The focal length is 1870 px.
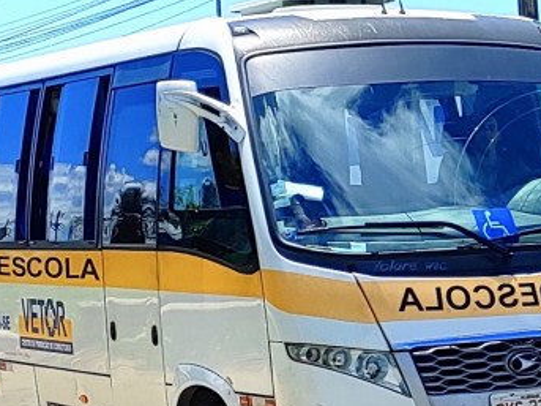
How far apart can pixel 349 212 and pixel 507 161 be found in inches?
41.1

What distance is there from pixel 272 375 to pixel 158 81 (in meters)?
2.34

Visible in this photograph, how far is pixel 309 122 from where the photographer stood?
988cm

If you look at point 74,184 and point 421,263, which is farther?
point 74,184

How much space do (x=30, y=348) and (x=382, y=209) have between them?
388cm

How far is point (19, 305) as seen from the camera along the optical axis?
1283cm

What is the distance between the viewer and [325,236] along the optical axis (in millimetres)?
9446

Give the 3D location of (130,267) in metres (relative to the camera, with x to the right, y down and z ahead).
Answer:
(-0.83, 0.38, 11.07)

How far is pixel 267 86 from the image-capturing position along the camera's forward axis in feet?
32.7

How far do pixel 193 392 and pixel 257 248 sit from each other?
3.93 ft

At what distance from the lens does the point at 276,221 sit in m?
9.54

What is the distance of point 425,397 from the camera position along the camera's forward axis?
9182 millimetres

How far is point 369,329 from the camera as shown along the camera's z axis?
30.1 feet

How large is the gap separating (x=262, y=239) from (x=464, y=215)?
106 cm

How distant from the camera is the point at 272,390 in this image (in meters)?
9.36

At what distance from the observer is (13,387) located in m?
13.1

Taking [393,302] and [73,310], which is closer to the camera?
[393,302]

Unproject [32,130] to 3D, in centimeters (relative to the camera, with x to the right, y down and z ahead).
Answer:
(-163, -50, 1279)

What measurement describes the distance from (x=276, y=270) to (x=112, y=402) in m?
2.38

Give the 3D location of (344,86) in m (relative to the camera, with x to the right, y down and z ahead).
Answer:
(0.40, -0.62, 10.03)
